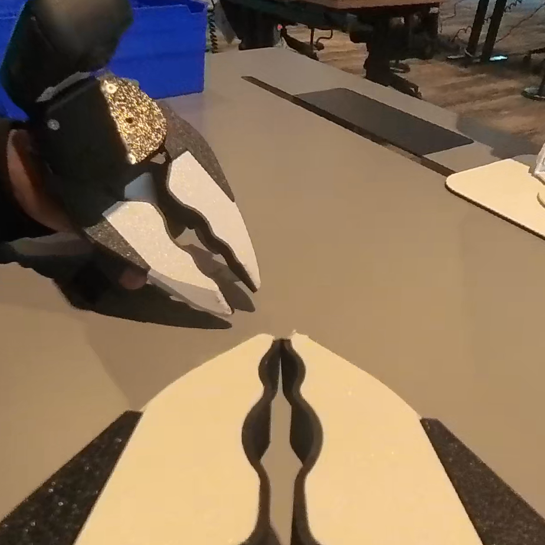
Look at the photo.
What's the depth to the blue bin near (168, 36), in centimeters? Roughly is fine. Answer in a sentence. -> The depth of the blue bin near (168, 36) is 68cm.
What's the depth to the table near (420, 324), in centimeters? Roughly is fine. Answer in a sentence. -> The depth of the table near (420, 324) is 32cm.
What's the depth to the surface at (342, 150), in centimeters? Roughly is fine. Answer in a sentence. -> The depth of the surface at (342, 150) is 58cm.
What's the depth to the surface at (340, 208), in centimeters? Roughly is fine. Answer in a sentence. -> The depth of the surface at (340, 208) is 46cm.
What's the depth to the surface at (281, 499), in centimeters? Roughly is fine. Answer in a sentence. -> The depth of the surface at (281, 499) is 20cm.
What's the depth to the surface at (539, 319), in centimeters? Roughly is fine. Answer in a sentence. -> The depth of the surface at (539, 319) is 32cm.
